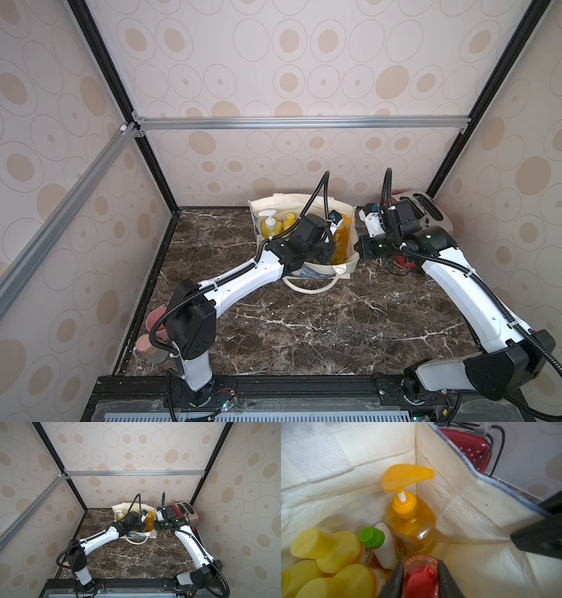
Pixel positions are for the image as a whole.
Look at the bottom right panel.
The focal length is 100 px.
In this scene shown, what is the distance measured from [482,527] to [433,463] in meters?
0.08

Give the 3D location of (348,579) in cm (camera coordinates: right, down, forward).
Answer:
(-7.6, 7.0, 10.4)

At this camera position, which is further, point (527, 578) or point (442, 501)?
point (442, 501)

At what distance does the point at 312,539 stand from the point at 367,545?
6.3 cm

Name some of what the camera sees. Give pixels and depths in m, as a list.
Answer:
- white green-capped bottle (384,544): 0.166 m
- yellow-green dish soap bottle (420,582): 0.077 m
- amber pump bottle (412,522): 0.157 m

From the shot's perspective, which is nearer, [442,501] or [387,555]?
[442,501]

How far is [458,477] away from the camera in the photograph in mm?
85

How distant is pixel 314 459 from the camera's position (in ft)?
0.28

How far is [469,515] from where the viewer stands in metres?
0.10

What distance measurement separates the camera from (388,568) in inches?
7.14

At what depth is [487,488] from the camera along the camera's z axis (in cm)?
6.9

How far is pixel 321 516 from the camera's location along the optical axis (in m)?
0.13

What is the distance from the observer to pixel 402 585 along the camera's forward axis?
3.19 inches

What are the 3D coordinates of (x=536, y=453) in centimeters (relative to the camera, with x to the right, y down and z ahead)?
(43.6, -19.8, 36.8)

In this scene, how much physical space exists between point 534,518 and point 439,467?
82 millimetres

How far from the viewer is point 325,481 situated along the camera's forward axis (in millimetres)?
97

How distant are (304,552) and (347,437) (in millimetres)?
110

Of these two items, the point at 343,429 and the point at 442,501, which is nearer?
the point at 343,429
